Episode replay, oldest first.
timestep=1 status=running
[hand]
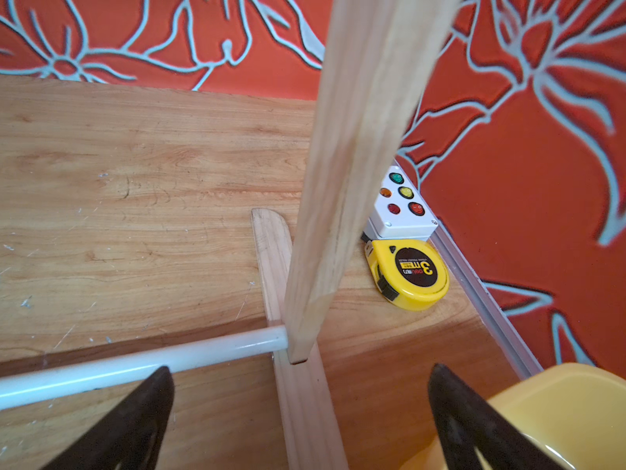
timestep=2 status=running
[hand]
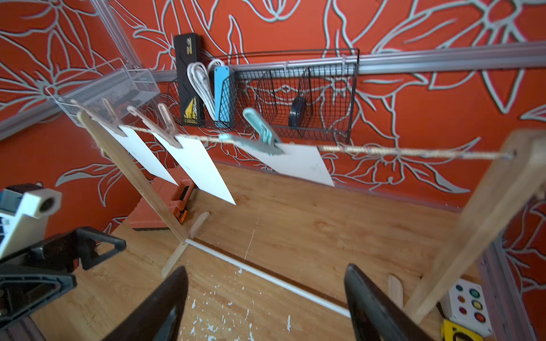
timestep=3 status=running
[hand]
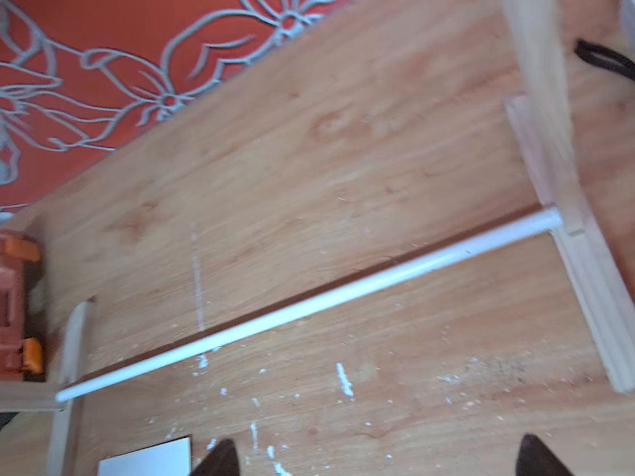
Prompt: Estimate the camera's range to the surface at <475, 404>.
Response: About 26 cm.

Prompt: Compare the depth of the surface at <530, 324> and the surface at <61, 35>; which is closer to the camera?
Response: The surface at <530, 324>.

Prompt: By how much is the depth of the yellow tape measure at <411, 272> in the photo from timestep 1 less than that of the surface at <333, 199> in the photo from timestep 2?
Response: 45 cm.

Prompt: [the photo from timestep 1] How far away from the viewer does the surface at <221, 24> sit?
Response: About 35 cm.

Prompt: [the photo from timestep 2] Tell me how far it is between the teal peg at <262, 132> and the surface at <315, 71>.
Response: About 38 cm.

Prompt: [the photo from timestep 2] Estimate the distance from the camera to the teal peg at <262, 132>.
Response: About 18 cm.

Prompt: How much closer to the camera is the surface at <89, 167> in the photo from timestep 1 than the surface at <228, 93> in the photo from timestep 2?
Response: 31 cm.

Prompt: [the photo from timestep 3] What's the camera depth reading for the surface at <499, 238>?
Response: About 27 cm.

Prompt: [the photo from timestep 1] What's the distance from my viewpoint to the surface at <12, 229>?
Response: About 19 cm.

